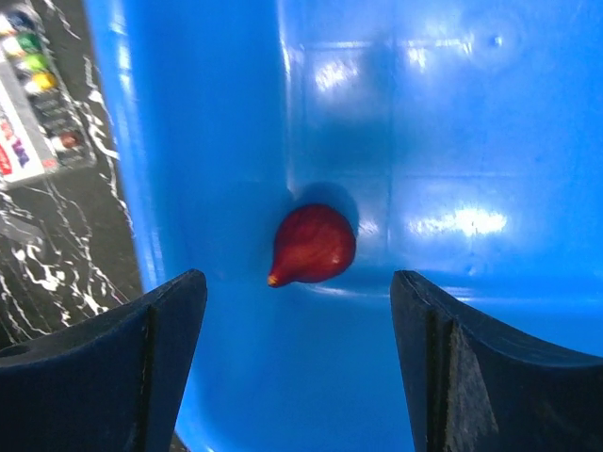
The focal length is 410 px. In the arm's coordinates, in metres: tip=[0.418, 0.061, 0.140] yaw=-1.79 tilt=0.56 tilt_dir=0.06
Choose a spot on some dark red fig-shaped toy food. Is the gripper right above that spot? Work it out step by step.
Dark red fig-shaped toy food: at (315, 239)
Where the gripper would land: (333, 194)
Error right in the picture ≈ -0.006 m
Error up in the picture ≈ -0.017 m
Picture right, in the arm's axes = (cos(yaw), sin(yaw)) = (cos(-1.79), sin(-1.79)) = (-0.217, -0.976)
Picture up, in the arm's axes = (-sin(yaw), cos(yaw)) = (0.976, -0.217)
Move = error right × picture right + error up × picture up = -0.006 × (-0.217, -0.976) + (-0.017) × (0.976, -0.217) = (-0.015, 0.010) m
New position = tip + move = (0.418, 0.061) + (-0.015, 0.010) = (0.403, 0.071) m
Length of the move = √((-0.015)² + 0.010²) = 0.018 m
Lined up (within 0.02 m)? 0.018 < 0.02, so yes
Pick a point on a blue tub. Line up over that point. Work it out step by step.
Blue tub: at (495, 124)
Where the gripper would land: (333, 194)
Error right in the picture ≈ 0.093 m
Error up in the picture ≈ 0.045 m
Picture right, in the arm's axes = (cos(yaw), sin(yaw)) = (cos(-1.79), sin(-1.79)) = (-0.217, -0.976)
Picture up, in the arm's axes = (-sin(yaw), cos(yaw)) = (0.976, -0.217)
Move = error right × picture right + error up × picture up = 0.093 × (-0.217, -0.976) + 0.045 × (0.976, -0.217) = (0.024, -0.101) m
New position = tip + move = (0.418, 0.061) + (0.024, -0.101) = (0.442, -0.040) m
Length of the move = √(0.024² + (-0.101)²) = 0.104 m
Lined up to begin with (within 0.02 m)? 0.104 ≥ 0.02, so no
